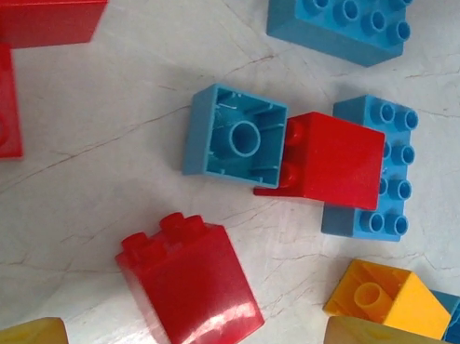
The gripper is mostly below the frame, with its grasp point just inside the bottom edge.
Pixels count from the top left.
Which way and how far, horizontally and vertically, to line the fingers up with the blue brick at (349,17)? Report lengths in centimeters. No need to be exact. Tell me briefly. About 7 cm right and 7 cm up.
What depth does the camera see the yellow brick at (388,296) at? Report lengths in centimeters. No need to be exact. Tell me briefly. Close to 16 cm.
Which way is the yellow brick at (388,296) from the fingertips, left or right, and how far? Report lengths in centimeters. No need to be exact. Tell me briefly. My estimate is 8 cm right.
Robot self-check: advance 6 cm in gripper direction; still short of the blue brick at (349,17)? yes
